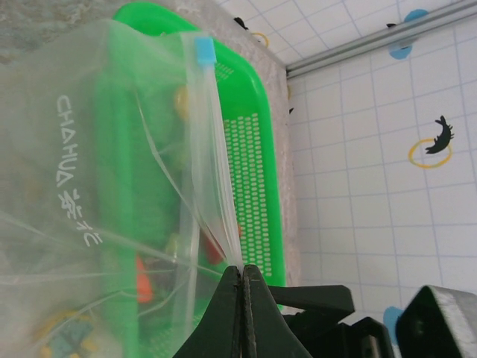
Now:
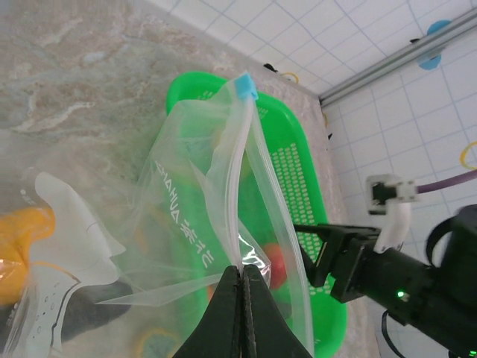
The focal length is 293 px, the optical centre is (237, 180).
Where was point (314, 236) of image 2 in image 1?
[263, 217]
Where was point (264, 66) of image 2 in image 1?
[235, 19]
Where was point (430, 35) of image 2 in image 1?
[406, 23]
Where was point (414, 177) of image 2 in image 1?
[364, 164]
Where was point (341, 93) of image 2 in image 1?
[309, 67]
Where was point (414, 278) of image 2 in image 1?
moved
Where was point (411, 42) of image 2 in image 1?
[387, 26]
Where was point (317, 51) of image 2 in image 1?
[294, 15]
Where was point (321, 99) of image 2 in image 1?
[288, 70]
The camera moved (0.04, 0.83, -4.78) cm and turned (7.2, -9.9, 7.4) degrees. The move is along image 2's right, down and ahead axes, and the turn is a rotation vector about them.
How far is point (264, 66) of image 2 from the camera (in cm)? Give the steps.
In image 1: (235, 19)
Lens distortion: small
Without the rotation = (235, 19) rotated by (-7.2, 9.9, -7.4) degrees = (267, 61)
Shift in y = 61 - 66 = -5 px, too small to triangulate
Estimated depth ≈ 71.0 cm
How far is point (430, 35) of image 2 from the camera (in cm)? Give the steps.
In image 1: (406, 23)
Lens distortion: small
Without the rotation = (406, 23) rotated by (-7.2, 9.9, -7.4) degrees = (445, 29)
Shift in x = 445 - 430 = 15 px
Pixels from centre = 445 - 237 = 208 px
Depth = (focal length * move right - pixels from centre * move ahead) / shift = (293 * 0.04 - 208 * (-4.78)) / 15 = (11.72 - (-994.24)) / 15 = 1005.96 / 15 = 67.1 cm
